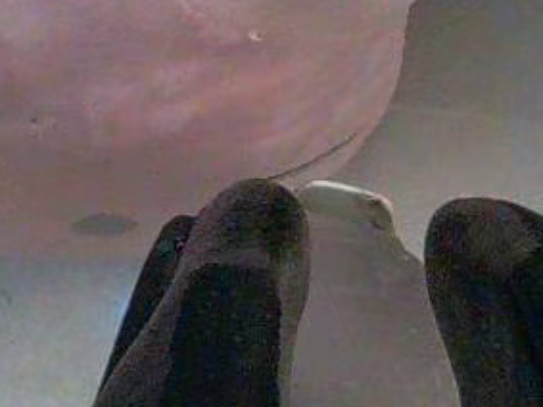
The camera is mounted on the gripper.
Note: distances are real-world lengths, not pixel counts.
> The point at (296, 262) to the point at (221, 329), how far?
Around 22 millimeters.
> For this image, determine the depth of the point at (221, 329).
It's 63 millimeters away.
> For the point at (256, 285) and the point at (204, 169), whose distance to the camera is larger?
The point at (204, 169), it's more distant.
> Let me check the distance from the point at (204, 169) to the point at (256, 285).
Just about 294 millimeters.
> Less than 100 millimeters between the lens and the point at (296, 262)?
Yes.
